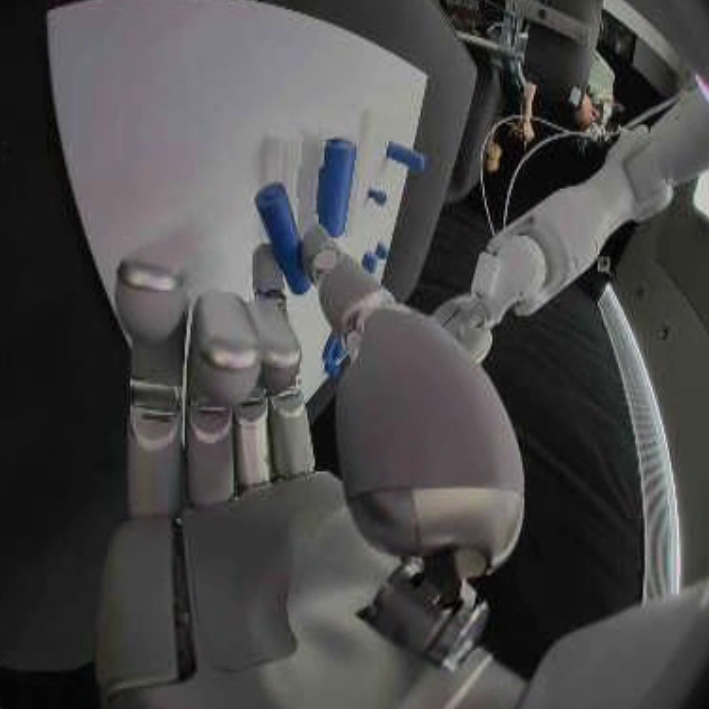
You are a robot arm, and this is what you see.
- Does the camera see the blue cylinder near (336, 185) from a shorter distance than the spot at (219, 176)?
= No
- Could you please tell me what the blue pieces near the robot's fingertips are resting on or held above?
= A white tabletop
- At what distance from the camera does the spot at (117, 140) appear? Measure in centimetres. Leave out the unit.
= 5.8
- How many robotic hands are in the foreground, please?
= One
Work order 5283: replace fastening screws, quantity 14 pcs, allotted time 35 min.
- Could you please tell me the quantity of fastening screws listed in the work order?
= 14 pcs
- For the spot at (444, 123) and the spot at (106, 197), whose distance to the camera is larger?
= spot at (444, 123)
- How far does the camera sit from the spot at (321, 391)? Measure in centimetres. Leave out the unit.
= 46.1
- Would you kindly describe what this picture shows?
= A grey robotic hand reaches toward several blue pieces at a white surface, with another robotic arm and some cables in the background.
